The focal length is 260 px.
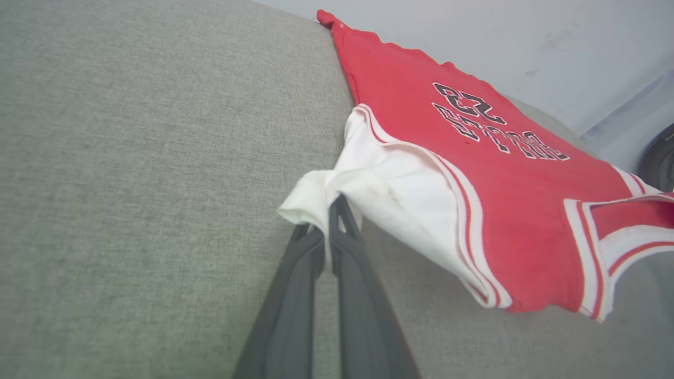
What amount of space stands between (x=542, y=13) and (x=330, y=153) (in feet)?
2.72

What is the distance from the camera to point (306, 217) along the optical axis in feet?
0.27

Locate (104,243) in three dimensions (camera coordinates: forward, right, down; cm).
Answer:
(10.7, -10.0, 2.7)

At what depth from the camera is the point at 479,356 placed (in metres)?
0.15

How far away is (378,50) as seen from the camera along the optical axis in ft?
1.15

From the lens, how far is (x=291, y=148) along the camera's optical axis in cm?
17.5

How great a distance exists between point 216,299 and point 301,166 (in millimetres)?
90

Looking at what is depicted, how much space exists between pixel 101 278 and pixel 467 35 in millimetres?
803

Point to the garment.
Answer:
(474, 158)

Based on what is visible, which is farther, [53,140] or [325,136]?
[325,136]

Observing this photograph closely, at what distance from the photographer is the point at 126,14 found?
0.678 feet

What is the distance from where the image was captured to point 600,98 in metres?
0.95

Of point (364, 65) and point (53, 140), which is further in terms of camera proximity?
point (364, 65)

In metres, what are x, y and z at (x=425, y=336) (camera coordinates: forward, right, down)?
(0.140, 0.050, 0.086)

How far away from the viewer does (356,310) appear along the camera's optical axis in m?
0.06

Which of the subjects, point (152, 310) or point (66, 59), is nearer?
point (152, 310)

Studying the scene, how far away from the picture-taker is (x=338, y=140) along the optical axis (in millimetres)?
197

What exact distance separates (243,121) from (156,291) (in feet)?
0.36
